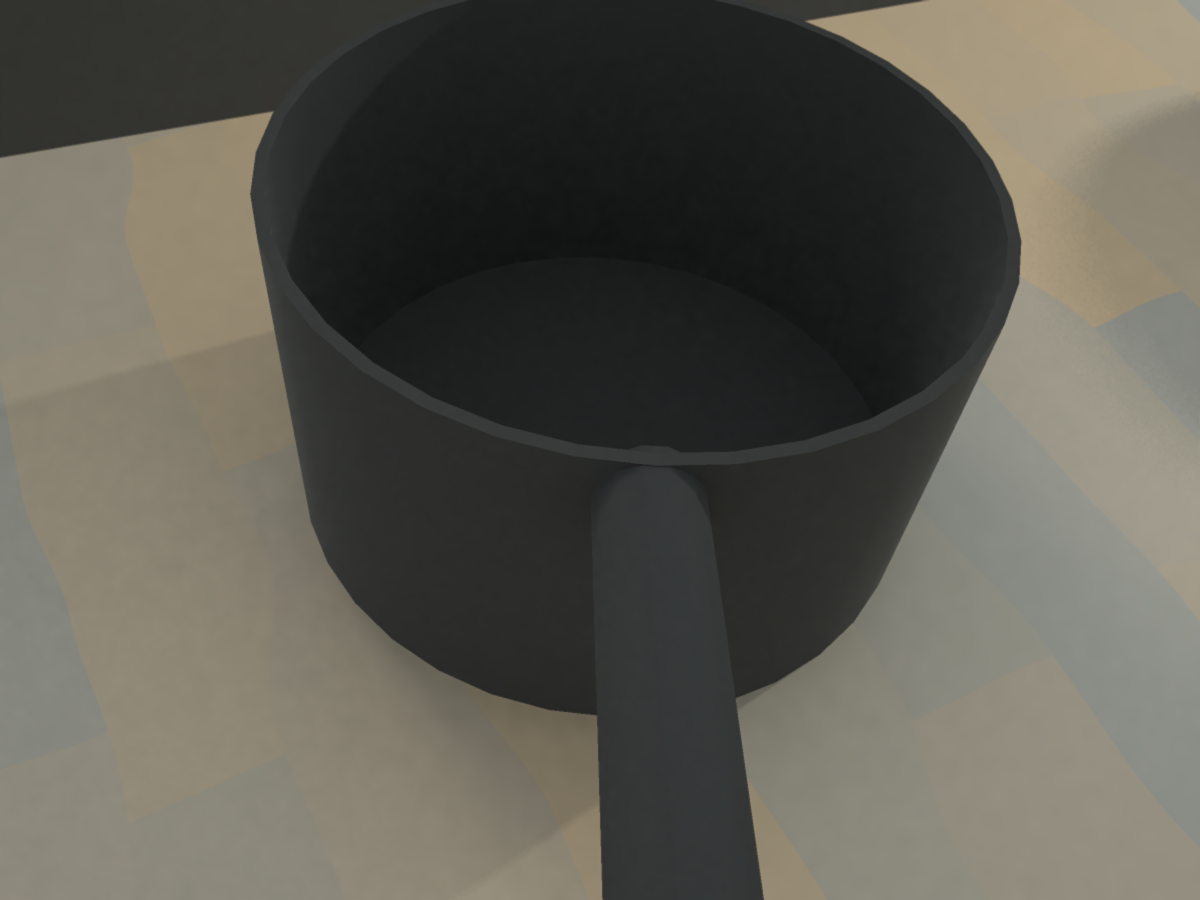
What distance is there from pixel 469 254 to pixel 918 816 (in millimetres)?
207

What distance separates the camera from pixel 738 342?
38.3 centimetres

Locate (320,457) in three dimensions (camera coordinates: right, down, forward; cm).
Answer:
(-6.2, 0.2, 28.1)

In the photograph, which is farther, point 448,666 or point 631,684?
point 448,666

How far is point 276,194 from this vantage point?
0.285 metres

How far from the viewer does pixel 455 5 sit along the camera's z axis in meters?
0.324

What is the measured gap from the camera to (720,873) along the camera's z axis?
0.534ft

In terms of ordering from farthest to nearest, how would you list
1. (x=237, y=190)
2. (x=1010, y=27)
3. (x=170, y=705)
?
(x=1010, y=27)
(x=237, y=190)
(x=170, y=705)

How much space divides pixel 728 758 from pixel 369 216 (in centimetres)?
21.3

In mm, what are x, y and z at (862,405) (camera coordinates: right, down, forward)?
(77, -13, 369)

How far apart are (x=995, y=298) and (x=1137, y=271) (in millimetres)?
183

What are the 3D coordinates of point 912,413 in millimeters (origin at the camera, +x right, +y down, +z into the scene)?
(60, -7, 242)

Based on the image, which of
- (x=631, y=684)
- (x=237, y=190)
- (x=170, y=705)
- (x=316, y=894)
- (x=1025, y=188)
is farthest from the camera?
(x=1025, y=188)

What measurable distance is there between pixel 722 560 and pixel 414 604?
3.01 inches

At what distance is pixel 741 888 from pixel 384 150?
0.765 ft

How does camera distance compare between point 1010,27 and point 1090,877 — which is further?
point 1010,27

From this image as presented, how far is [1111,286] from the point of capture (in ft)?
1.383

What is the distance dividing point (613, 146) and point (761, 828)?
198 mm

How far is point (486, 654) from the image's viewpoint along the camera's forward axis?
0.945 feet

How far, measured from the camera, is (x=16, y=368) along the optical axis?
14.05 inches

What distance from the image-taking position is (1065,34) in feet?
1.733

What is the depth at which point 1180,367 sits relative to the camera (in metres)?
0.398
